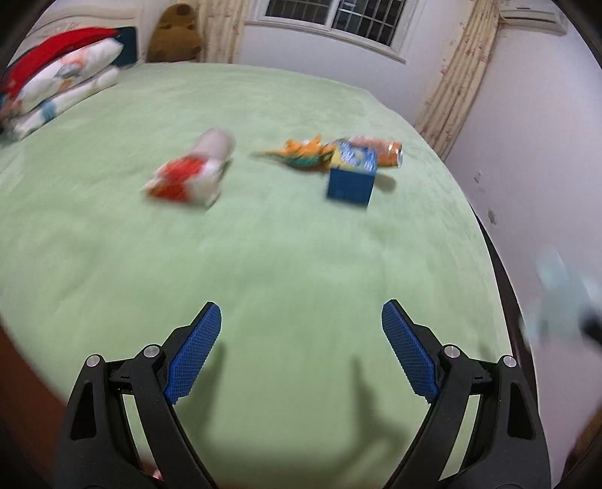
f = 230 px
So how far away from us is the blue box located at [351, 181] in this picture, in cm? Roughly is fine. It's 25cm away.
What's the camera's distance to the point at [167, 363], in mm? 63mm, roughly.
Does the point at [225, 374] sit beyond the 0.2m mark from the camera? no
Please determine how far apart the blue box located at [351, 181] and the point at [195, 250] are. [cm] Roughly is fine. Approximately 18cm.
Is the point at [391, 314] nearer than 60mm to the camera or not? no
